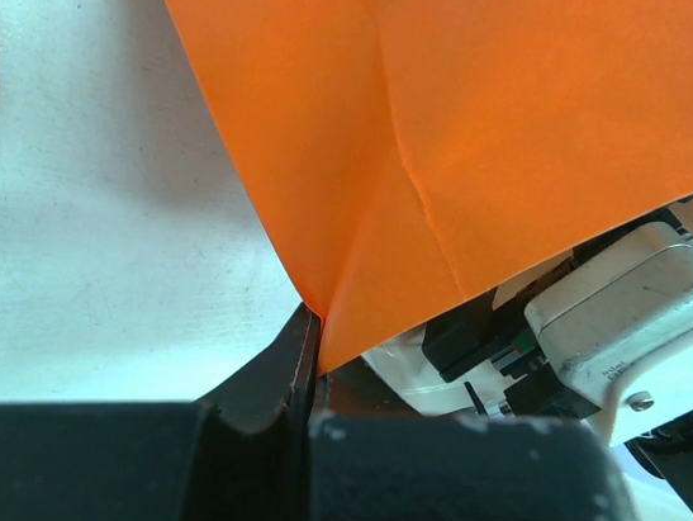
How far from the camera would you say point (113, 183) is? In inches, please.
10.1 inches.

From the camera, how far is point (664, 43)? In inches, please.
3.7 inches.

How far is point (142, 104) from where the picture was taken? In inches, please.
10.2 inches.

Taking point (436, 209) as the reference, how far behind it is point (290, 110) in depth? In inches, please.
1.2 inches.

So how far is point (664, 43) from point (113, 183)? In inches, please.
9.6 inches.

